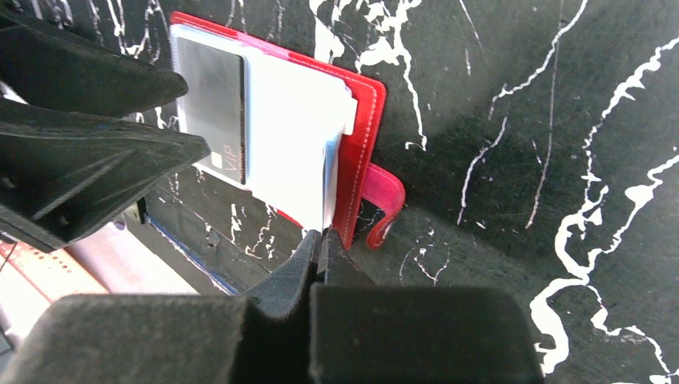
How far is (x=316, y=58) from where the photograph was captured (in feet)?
0.57

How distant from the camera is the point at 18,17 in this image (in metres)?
0.16

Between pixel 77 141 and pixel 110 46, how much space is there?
0.20m

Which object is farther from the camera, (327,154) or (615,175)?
(327,154)

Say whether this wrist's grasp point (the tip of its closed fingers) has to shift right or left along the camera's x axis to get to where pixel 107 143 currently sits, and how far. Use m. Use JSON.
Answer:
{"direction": "left", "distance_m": 0.093}

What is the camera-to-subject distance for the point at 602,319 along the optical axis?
0.469 feet

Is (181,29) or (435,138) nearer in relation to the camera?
(435,138)

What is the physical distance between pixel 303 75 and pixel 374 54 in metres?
0.04

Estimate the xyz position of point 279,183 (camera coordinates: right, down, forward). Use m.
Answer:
(-0.037, -0.007, 0.213)

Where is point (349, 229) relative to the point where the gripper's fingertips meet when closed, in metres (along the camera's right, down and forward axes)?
(0.013, 0.002, 0.055)

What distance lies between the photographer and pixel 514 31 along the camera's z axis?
12.2 centimetres

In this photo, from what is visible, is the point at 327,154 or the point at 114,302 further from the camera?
the point at 327,154

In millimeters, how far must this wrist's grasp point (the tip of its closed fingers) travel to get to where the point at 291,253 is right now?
113

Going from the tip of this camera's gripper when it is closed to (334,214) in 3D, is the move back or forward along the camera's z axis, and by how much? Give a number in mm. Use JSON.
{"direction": "forward", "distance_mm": 53}

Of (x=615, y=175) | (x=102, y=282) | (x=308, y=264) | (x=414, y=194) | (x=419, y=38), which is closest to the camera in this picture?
(x=308, y=264)

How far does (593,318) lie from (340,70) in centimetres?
15.7

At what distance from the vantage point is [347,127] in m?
0.17

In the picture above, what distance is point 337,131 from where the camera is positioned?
0.17m

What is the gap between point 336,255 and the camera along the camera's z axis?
0.11 meters

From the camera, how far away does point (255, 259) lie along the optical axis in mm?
293

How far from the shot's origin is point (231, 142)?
22.4 cm

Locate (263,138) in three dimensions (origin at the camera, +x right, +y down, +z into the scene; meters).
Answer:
(-0.045, -0.034, 0.205)

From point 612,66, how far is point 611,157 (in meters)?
0.03

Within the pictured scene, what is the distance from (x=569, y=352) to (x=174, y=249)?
0.37 m

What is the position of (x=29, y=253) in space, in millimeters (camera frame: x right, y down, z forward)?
(-623, 116, 688)

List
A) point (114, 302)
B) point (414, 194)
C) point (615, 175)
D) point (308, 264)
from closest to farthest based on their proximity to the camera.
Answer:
1. point (114, 302)
2. point (308, 264)
3. point (615, 175)
4. point (414, 194)
